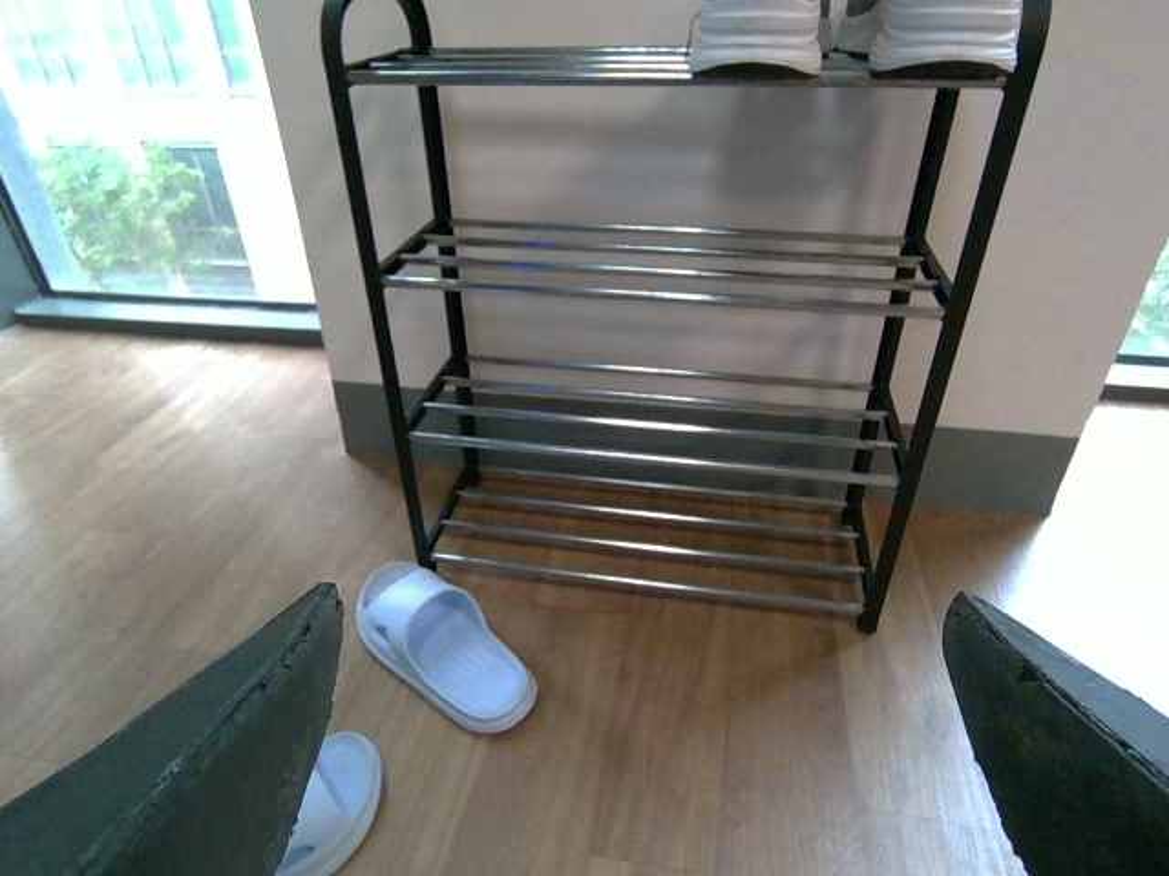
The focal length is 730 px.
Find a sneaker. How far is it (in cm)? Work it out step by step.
Location: (769, 37)
Edge pixels: (693, 39), (821, 39)
Apparent size = 821 − 693 = 128 px
Real size ≈ 8.1 cm
Depth = focal length × real size / apparent size = 730 × 8.1 / 128 = 46.2 cm
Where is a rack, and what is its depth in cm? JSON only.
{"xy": [640, 502], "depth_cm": 97.0}
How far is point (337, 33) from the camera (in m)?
0.512
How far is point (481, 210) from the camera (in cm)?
80.1
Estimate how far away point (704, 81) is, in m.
0.487
